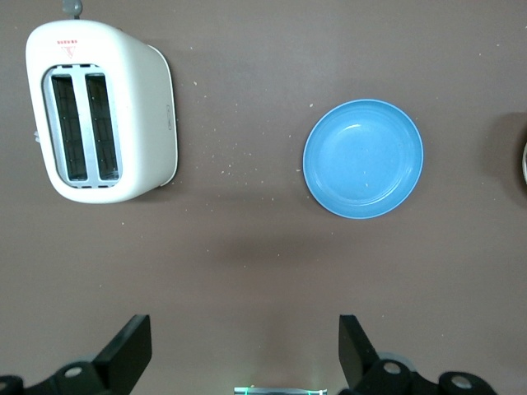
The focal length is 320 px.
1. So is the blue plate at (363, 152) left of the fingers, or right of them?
I'm going with right.
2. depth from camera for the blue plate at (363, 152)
It's about 21.4 inches away.
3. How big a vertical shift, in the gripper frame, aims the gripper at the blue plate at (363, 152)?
I'd say 4.4 inches up.
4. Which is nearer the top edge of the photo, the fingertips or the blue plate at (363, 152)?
The blue plate at (363, 152) is closer to the top edge than the fingertips.
